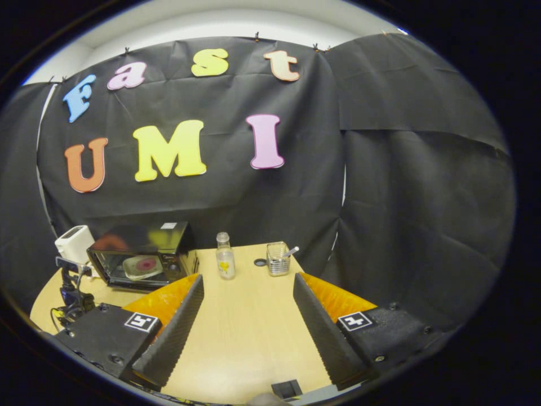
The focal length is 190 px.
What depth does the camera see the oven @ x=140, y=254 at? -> 14.8 inches
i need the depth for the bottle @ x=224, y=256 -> 20.5 inches
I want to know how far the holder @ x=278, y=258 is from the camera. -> 22.3 inches
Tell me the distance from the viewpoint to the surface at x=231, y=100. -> 27.9 inches
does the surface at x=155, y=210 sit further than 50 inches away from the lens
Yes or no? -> no
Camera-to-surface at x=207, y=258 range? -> 26.1 inches
